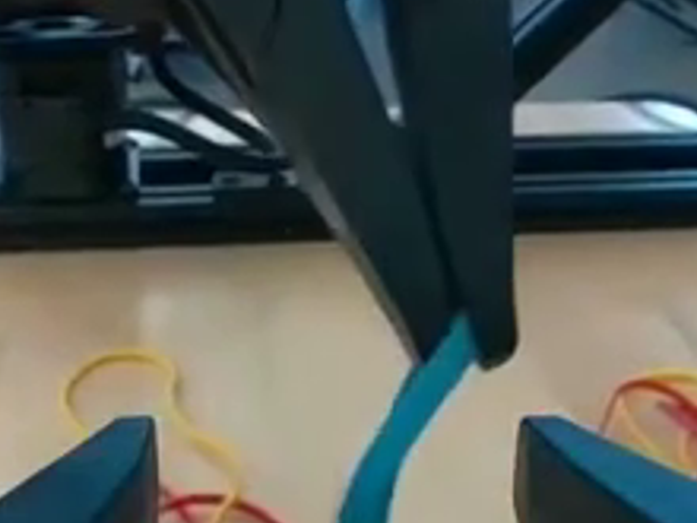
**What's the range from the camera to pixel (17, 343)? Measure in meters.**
0.365 meters

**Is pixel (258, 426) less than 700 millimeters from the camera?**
Yes

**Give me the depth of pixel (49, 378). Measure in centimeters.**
34.7 centimeters

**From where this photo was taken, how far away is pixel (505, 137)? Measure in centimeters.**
10.7 centimeters

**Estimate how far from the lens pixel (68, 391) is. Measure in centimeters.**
33.9 centimeters

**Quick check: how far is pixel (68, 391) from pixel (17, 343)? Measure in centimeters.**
3.9 centimeters

